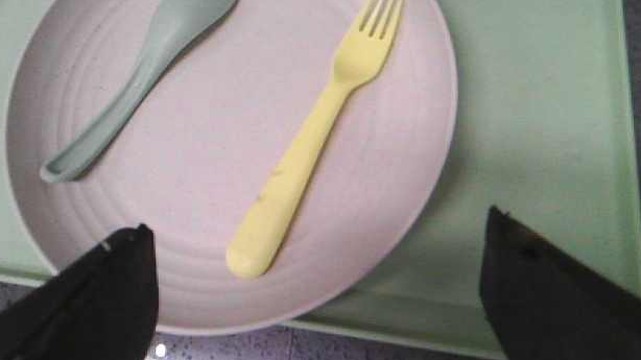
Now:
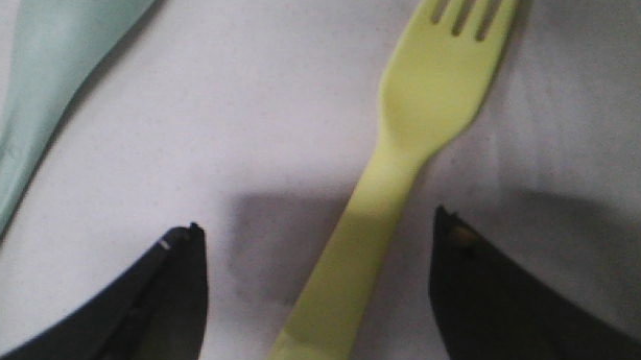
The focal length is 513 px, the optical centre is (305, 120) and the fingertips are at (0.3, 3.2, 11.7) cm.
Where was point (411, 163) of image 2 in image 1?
[345, 88]
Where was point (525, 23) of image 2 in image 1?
[402, 32]
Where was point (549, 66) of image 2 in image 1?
[412, 51]
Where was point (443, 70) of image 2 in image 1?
[363, 50]
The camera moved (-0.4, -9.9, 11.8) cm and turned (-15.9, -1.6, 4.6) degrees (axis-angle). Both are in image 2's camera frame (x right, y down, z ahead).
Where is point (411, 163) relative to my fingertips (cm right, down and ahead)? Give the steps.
Match in image 1: (345, 88)
Lens distortion: small
Corrected for the turn = (345, 88) rotated by (15.9, 1.6, -4.6) degrees = (353, -66)
Parallax in y = -66 - 163 = -229 px
Pixels from centre = -66 - 120 = -186 px
Depth = (focal length × move down - pixels from centre × move ahead) / parallax = (513 × (-9.9) - (-186) × 11.8) / (-229) = (-5078.7 - (-2194.8)) / (-229) = -2883.9 / (-229) = 12.6 cm
Right of the camera = (x - centre x) × depth / focal length = (411 - 305) × 12.6 / 513 = 2.6 cm
Down from the camera = (y - centre y) × depth / focal length = (163 - 120) × 12.6 / 513 = 1.1 cm
Offset = (right, down, depth) - fingertips = (2.6, 1.1, 12.6) - (0.3, 3.2, 11.7) = (2.3, -2.1, 0.9) cm
Is that point where the fingertips would close? no
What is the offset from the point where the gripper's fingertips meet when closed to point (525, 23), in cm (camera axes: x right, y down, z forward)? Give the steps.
Match in image 1: (402, 32)
Lens distortion: small
Corrected for the turn = (402, 32) rotated by (15.9, 1.6, -4.6) degrees = (413, -136)
Parallax in y = -136 - 23 = -159 px
Pixels from centre = -136 - 120 = -256 px
Depth = (focal length × move down - pixels from centre × move ahead) / parallax = (513 × (-9.9) - (-256) × 11.8) / (-159) = (-5078.7 - (-3020.8)) / (-159) = -2057.9 / (-159) = 12.9 cm
Right of the camera = (x - centre x) × depth / focal length = (525 - 305) × 12.9 / 513 = 5.5 cm
Down from the camera = (y - centre y) × depth / focal length = (23 - 120) × 12.9 / 513 = -2.4 cm
Offset = (right, down, depth) - fingertips = (5.5, -2.4, 12.9) - (0.3, 3.2, 11.7) = (5.2, -5.6, 1.2) cm
Is that point where the fingertips would close? no
